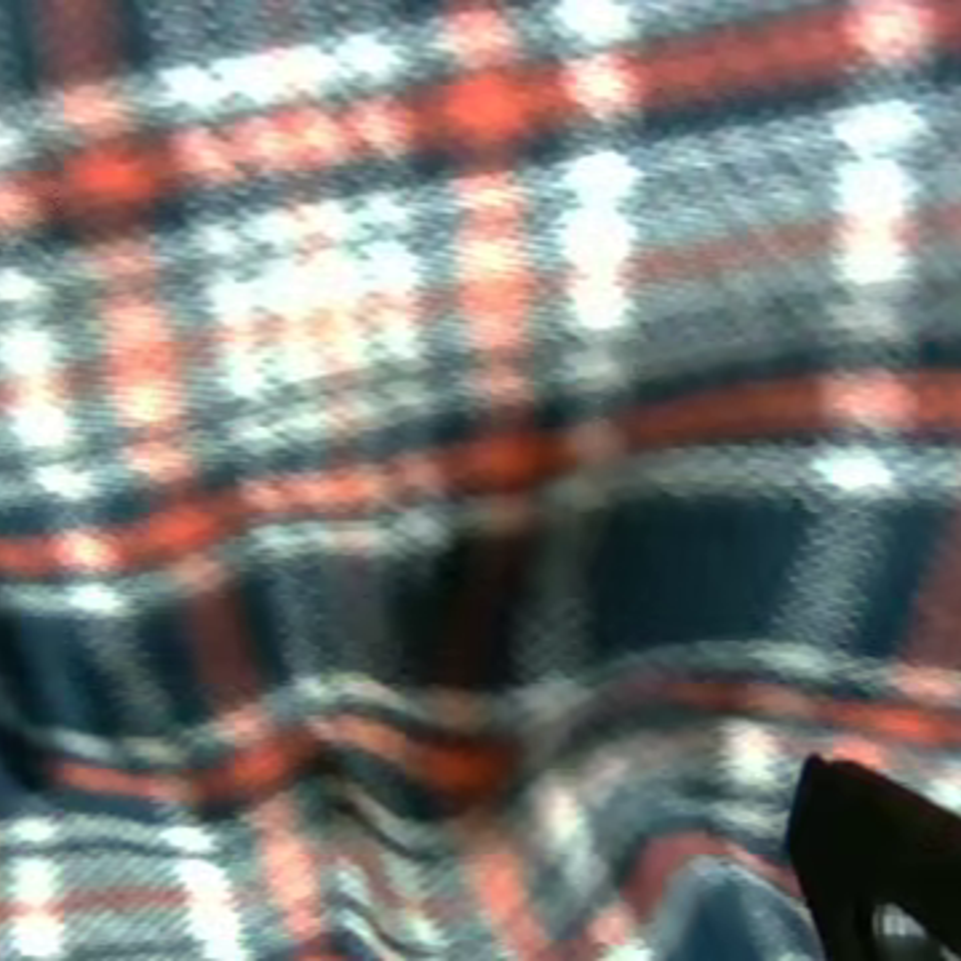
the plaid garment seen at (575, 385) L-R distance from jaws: right 0.8 in
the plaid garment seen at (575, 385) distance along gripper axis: 1.0 in
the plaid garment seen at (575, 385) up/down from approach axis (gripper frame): up 1.5 in
